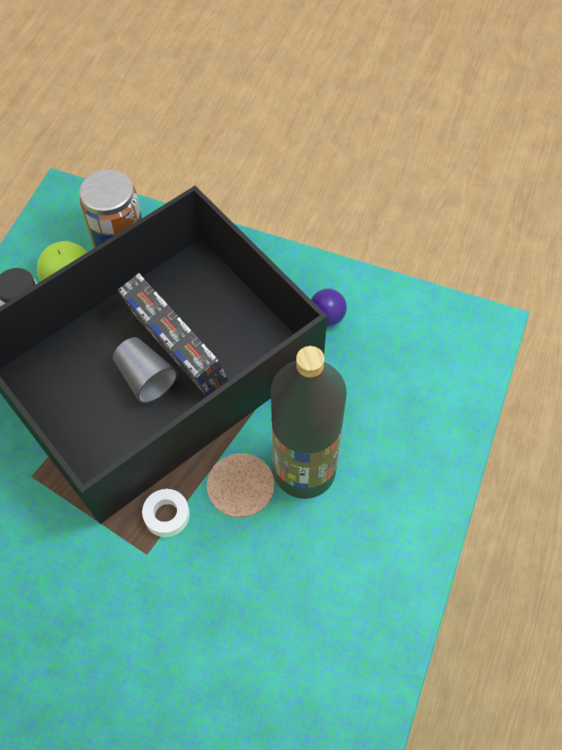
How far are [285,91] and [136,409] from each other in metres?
1.788

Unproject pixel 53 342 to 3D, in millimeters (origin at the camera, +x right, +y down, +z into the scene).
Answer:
(-342, -49, 1305)

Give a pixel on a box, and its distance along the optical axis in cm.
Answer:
(173, 335), 120.3 cm

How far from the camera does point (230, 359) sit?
1.290 m

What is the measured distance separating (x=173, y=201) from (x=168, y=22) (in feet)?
6.170

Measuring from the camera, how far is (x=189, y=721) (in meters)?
1.053

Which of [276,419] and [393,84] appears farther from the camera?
[393,84]

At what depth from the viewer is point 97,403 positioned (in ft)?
4.119

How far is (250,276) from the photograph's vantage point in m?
1.315

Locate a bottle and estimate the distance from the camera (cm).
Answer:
(306,424), 98.3 cm

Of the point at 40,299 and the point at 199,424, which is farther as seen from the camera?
the point at 40,299

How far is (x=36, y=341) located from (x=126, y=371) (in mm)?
170

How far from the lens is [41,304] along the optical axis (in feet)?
4.074

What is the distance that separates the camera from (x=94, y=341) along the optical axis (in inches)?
51.39

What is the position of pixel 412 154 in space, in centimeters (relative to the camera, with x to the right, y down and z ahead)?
(39.7, -66.4, 262.5)

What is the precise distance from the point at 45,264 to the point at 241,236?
29.8 centimetres

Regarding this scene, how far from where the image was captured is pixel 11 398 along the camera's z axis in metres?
1.128

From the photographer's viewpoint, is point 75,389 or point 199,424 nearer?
point 199,424

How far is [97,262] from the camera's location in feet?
4.137
